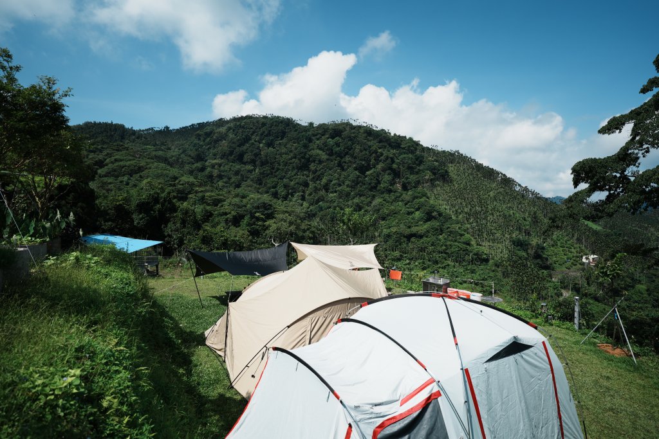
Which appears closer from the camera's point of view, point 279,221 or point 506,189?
point 279,221

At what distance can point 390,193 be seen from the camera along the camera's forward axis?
52031 millimetres

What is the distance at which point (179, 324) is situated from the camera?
711cm

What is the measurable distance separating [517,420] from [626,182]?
26.0 ft

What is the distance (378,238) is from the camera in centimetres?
3519

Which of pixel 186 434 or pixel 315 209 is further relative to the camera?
pixel 315 209

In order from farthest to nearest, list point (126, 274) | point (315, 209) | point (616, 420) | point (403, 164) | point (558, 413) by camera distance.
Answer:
point (403, 164), point (315, 209), point (126, 274), point (616, 420), point (558, 413)

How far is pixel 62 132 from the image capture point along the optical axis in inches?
313

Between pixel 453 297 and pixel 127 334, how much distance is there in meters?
3.85

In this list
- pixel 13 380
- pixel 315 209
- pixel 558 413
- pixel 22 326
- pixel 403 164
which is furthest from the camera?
pixel 403 164

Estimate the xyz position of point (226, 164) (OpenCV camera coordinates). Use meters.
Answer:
(-18.73, -9.98, 58.97)

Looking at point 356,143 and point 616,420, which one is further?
point 356,143

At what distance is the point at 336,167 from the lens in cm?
5725

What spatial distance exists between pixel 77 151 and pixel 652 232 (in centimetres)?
8010

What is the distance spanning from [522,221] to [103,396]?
5431 cm

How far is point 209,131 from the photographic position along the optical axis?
7125 centimetres

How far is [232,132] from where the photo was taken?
69.6 metres

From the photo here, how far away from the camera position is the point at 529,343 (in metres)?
3.48

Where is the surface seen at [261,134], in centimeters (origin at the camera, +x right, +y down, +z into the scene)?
(-1447, -1810, 6888)

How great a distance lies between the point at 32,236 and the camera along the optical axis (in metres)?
5.45

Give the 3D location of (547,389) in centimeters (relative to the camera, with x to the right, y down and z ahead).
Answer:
(234, 183, 347)

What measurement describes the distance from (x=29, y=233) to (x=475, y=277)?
112 ft

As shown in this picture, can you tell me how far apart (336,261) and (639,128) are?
7881 mm
